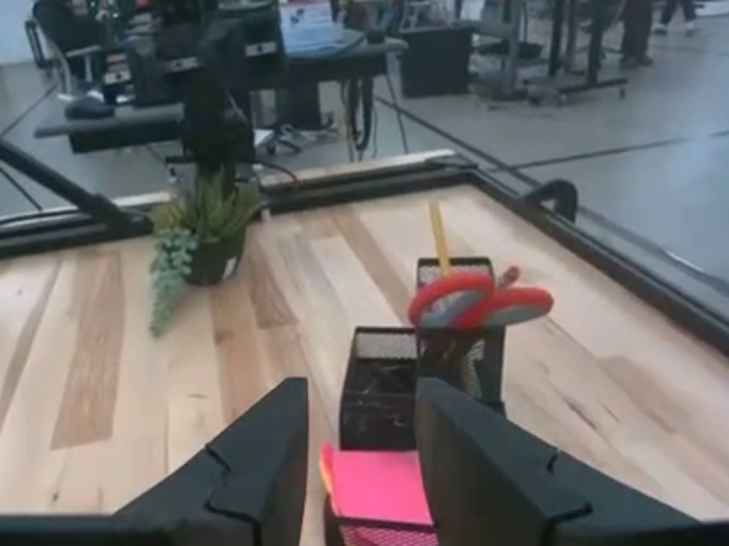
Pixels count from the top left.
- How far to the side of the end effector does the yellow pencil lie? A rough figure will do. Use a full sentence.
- Measured sideways from the fingers, the position of the yellow pencil is 9 cm to the right.
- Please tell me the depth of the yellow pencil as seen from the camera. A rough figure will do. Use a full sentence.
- The yellow pencil appears at a camera distance of 43 cm.
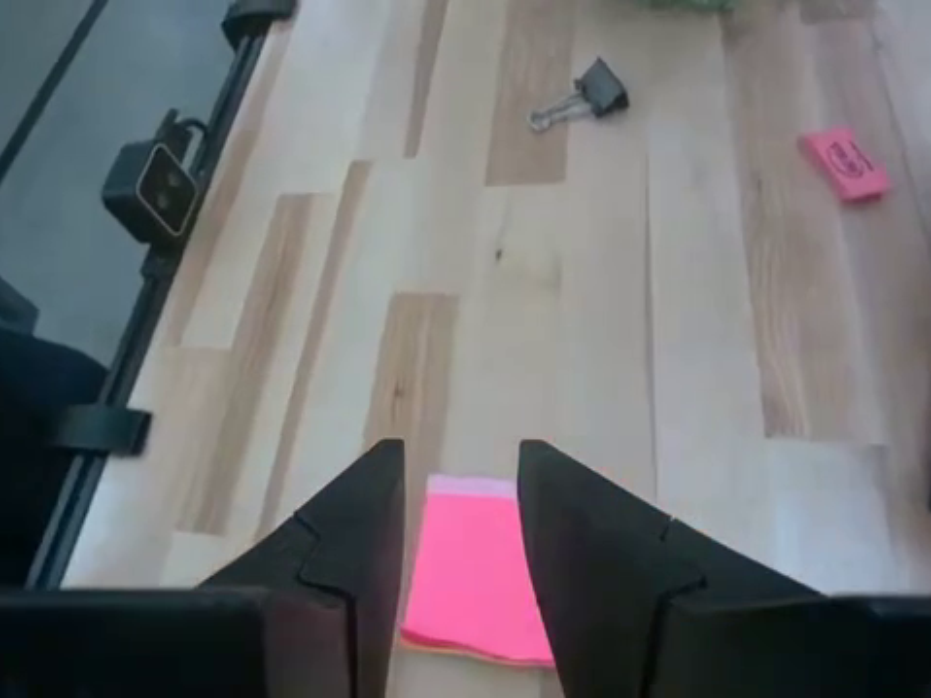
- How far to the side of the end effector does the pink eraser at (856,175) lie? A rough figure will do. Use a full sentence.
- Measured sideways from the fingers, the position of the pink eraser at (856,175) is 21 cm to the right.
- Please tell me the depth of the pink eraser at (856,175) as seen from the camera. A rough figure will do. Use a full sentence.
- The pink eraser at (856,175) appears at a camera distance of 31 cm.
